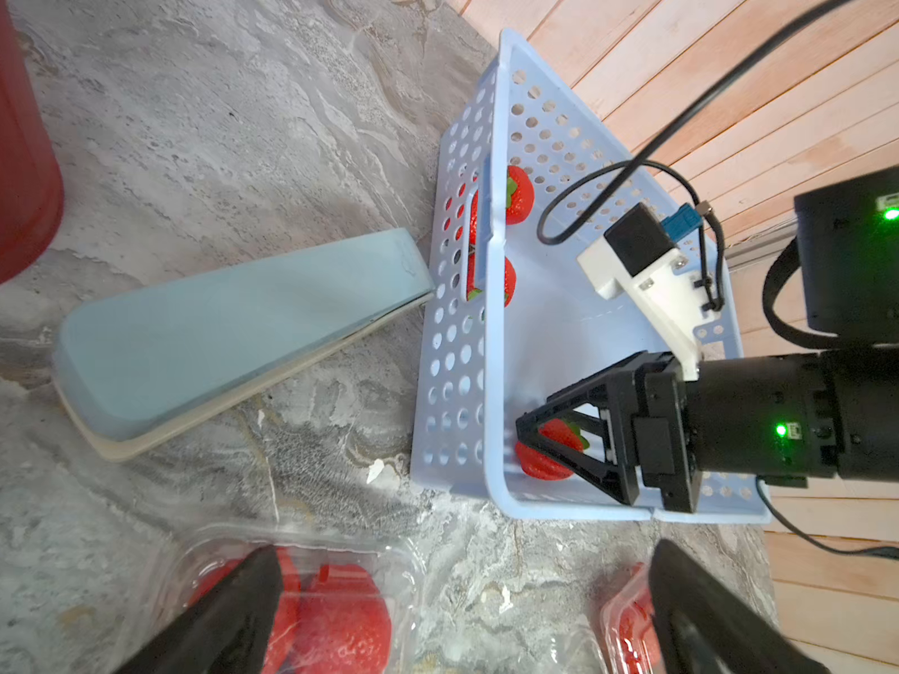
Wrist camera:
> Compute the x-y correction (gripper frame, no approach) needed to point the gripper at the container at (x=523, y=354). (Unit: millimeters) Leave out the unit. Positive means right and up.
[46, -49]
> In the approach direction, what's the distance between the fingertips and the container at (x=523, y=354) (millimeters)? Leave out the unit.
192
